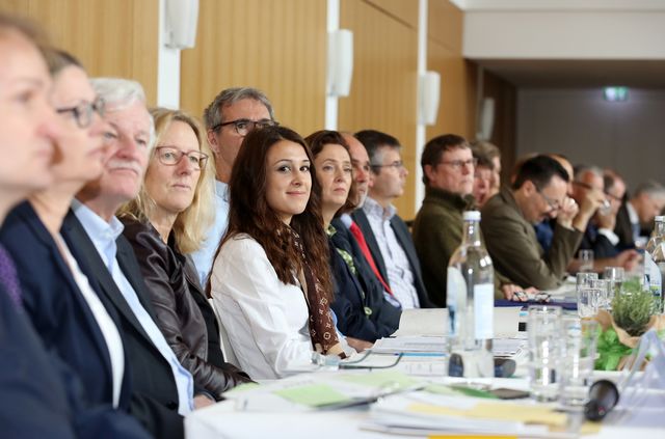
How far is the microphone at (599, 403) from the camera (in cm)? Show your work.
Edge pixels: (601, 379), (601, 421)
True span across the line of sight: about 7.8 cm
Span in the image = 421 - 379 = 42 px
Focal length: about 1080 px
Depth = focal length * true span / span in the image = 1080 * 7.8 / 42 = 200.6 cm
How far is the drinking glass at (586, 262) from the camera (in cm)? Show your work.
Edge pixels: (585, 249), (585, 272)
True span across the line of sight: about 14.5 cm
Span in the image = 272 - 249 = 23 px
Depth = focal length * true span / span in the image = 1080 * 14.5 / 23 = 680.9 cm
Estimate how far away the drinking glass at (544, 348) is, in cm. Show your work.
Edge pixels: (544, 306), (541, 400)
True span across the line of sight: about 19.1 cm
Span in the image = sqrt((544 - 541)^2 + (400 - 306)^2) = 94 px
Depth = focal length * true span / span in the image = 1080 * 19.1 / 94 = 219.4 cm
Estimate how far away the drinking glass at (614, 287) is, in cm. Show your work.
Edge pixels: (608, 266), (608, 308)
True span across the line of sight: about 14.5 cm
Span in the image = 308 - 266 = 42 px
Depth = focal length * true span / span in the image = 1080 * 14.5 / 42 = 372.9 cm
